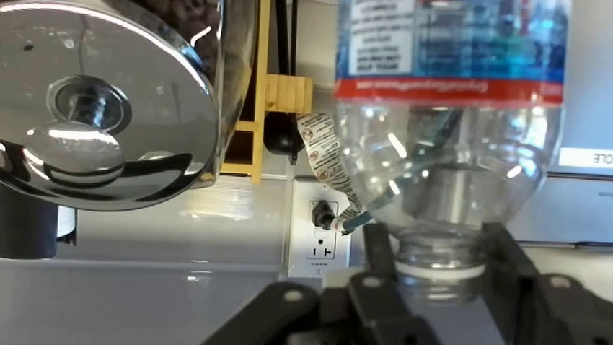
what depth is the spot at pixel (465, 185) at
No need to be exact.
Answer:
14 cm.
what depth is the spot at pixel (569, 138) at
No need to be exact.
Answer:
35 cm.
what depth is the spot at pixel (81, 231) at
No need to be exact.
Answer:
57 cm.
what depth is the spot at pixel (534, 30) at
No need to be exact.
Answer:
13 cm.
